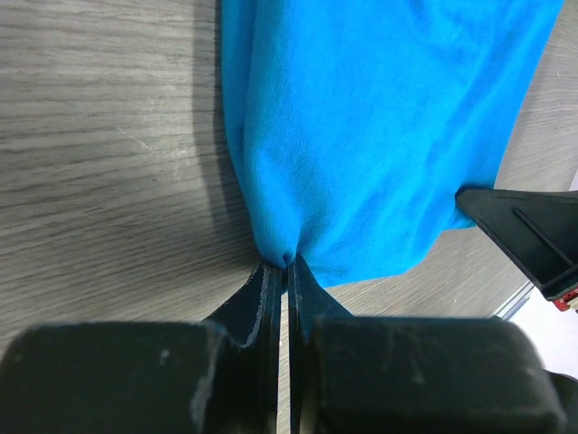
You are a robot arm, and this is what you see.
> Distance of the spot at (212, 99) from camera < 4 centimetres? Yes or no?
no
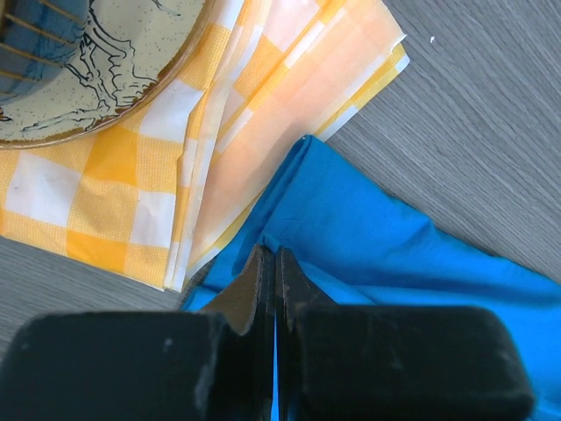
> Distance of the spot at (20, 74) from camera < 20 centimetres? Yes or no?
yes
